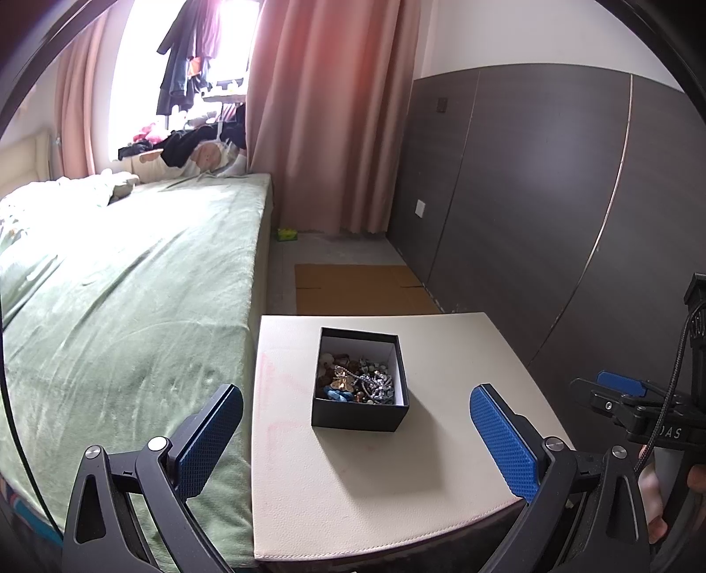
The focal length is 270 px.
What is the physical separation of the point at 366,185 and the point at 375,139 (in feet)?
1.024

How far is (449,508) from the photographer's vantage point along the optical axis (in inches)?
8.66

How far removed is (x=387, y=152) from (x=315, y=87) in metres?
0.598

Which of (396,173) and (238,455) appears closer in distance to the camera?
(238,455)

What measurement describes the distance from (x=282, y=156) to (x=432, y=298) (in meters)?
1.185

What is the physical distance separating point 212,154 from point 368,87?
1.021 meters

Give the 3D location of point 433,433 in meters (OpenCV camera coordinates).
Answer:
(0.098, 0.158, 0.304)

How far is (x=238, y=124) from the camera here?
1.243 metres

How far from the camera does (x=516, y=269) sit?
0.799m

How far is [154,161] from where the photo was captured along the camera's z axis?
1.193 m

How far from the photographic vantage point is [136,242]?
59.4cm

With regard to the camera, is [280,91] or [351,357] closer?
[351,357]

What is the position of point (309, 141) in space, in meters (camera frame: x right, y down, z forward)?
(-0.264, -0.958, 1.352)

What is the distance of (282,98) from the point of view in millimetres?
1150

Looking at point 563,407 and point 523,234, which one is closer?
point 563,407

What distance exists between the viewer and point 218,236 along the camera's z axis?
2.188 feet

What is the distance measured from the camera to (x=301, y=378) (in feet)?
1.140

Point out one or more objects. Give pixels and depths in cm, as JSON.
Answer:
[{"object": "dark panelled wall", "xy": [551, 198], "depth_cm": 61.3}, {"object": "green cover", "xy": [132, 287], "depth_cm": 43.8}, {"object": "small black box", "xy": [358, 417], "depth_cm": 27.9}]
